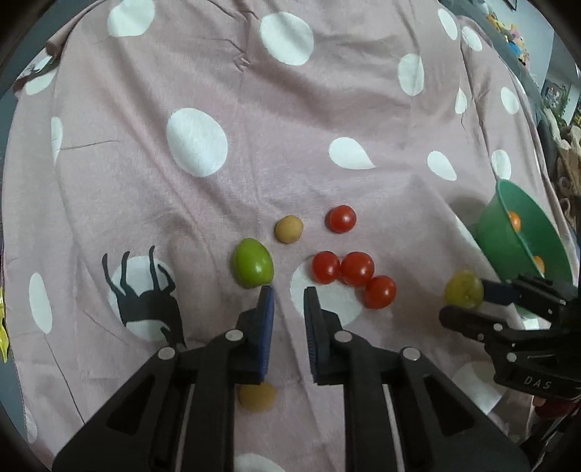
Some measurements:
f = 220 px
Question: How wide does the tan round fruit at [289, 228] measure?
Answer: Roughly 0.025 m.

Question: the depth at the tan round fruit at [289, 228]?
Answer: Roughly 0.208 m.

